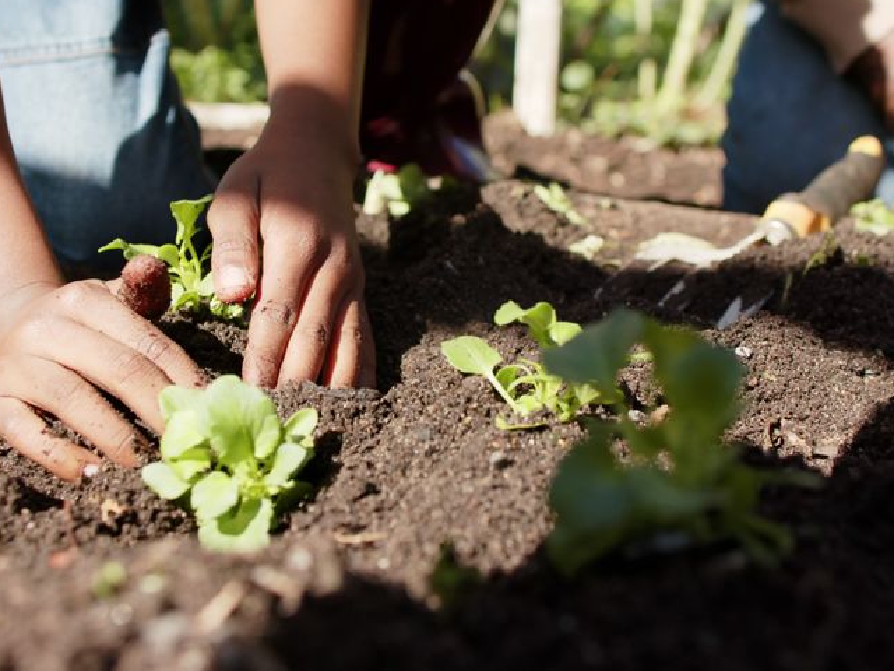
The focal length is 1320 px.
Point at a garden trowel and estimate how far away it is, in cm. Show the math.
Location: (785, 211)
Endpoints: (653, 266), (883, 169)
Size in pixels = √((883 - 653)² + (266 - 169)²) = 250 px
True size ≈ 18.4 cm
Distance from the camera = focal length · true size / size in pixels = 1320 · 18.4 / 250 = 97.2 cm
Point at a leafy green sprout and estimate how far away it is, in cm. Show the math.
Location: (658, 450)
Endpoints: (612, 315), (690, 541)
Size in pixels = √((690 - 612)² + (541 - 315)²) = 239 px
True size ≈ 8.8 cm
Distance from the camera = focal length · true size / size in pixels = 1320 · 8.8 / 239 = 48.6 cm
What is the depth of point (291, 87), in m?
0.820
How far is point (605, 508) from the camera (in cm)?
46.6
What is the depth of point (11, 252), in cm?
71.5
